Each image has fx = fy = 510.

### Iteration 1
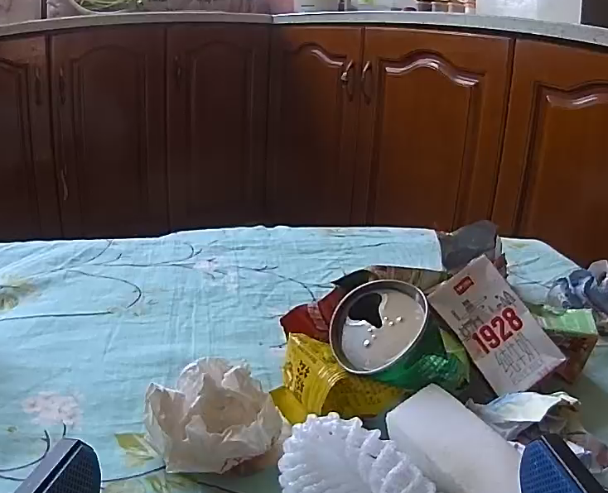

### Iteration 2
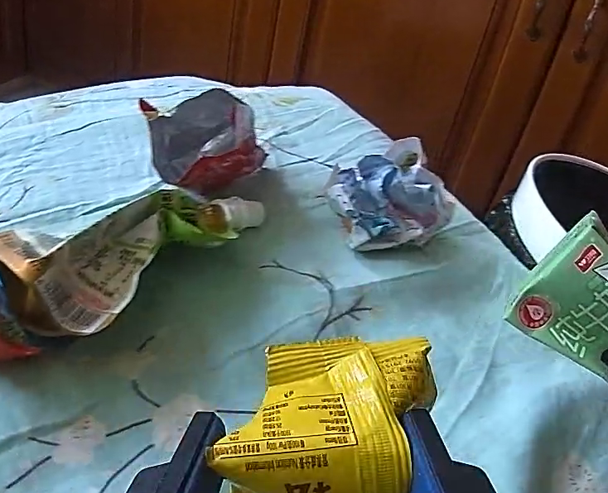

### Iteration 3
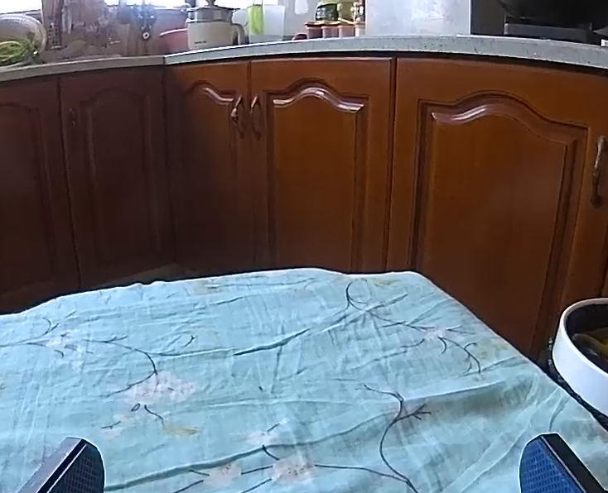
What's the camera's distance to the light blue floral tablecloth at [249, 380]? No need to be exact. 38 cm
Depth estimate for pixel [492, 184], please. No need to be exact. 86 cm
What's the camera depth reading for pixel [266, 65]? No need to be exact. 122 cm
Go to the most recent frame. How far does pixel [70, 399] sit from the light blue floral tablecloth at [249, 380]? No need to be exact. 14 cm
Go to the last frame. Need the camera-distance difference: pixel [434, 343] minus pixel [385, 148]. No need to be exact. -58 cm
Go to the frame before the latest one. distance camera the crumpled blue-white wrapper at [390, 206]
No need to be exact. 27 cm
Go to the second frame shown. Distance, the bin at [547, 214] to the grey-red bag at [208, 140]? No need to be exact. 20 cm
